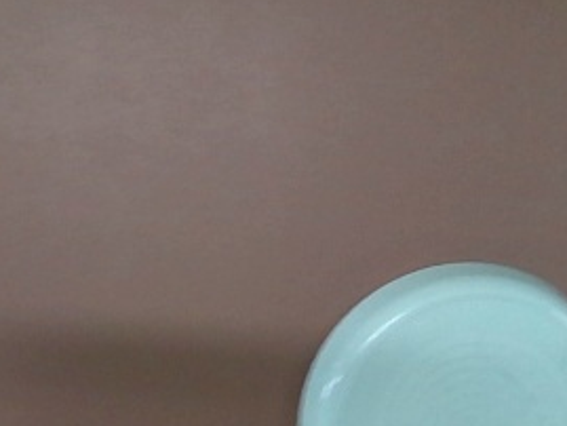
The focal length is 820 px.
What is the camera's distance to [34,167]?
41.8cm

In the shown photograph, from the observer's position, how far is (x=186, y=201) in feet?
1.415

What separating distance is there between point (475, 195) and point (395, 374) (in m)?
0.105

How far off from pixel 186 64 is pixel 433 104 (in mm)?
131

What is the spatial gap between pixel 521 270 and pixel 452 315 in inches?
2.04

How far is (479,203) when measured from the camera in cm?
45.6

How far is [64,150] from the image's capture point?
42.0 cm

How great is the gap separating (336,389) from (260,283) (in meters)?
0.069

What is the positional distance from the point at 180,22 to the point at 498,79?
0.555ft

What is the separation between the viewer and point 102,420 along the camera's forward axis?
427 mm

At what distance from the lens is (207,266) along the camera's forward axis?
43.4cm

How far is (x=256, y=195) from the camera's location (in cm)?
43.7

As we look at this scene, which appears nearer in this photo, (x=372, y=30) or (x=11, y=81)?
(x=11, y=81)

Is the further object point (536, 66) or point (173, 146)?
point (536, 66)

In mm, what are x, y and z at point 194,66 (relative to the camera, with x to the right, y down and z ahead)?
(-47, -75, 430)

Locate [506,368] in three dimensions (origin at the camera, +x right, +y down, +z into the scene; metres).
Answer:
(0.116, 0.082, 0.441)

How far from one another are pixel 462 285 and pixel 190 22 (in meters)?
0.196

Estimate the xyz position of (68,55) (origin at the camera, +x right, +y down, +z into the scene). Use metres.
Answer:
(-0.111, -0.081, 0.419)

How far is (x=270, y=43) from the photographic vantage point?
0.436m

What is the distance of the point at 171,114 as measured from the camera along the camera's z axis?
42.9 centimetres

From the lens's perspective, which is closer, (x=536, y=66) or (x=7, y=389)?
(x=7, y=389)
